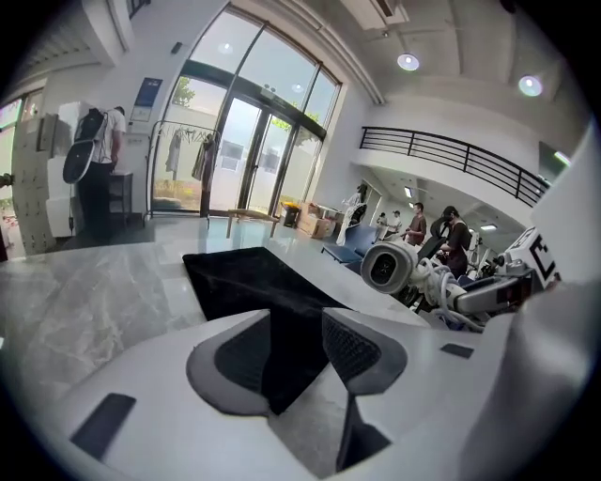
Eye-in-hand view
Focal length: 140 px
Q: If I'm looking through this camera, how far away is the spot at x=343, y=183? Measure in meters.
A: approx. 4.089 meters
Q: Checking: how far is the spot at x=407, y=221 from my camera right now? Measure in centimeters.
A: approx. 482.0 centimeters
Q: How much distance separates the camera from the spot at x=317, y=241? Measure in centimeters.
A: approx. 316.6 centimeters
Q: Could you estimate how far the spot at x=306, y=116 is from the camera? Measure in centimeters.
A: approx. 263.8 centimeters
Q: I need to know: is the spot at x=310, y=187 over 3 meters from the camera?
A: yep
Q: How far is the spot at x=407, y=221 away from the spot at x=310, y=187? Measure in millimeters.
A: approx. 4281 millimeters
